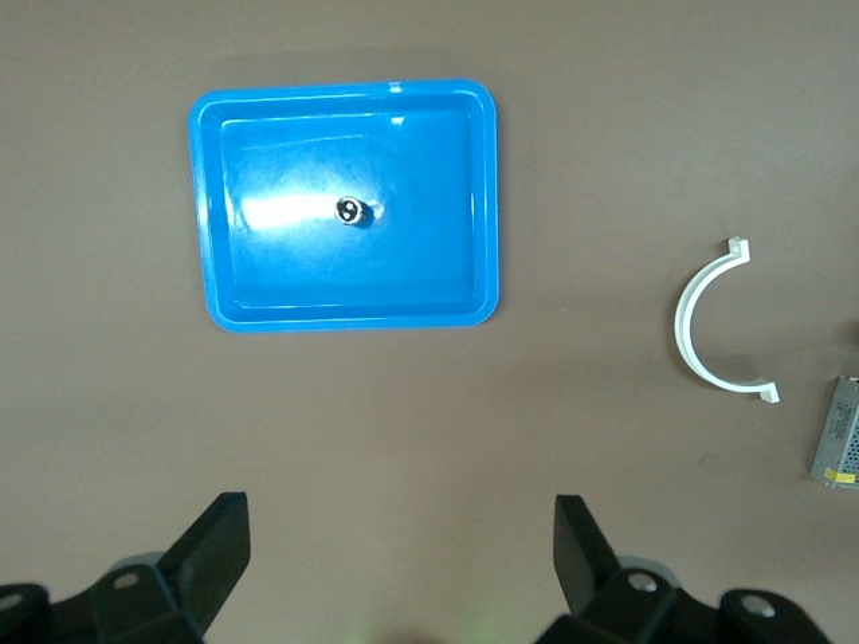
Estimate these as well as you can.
With col = 1 - int(2 * x / width), which index would the white curved clip get, column 1 or column 0? column 0
Is the claim 'the white curved clip is not on the right side of the photo' correct? no
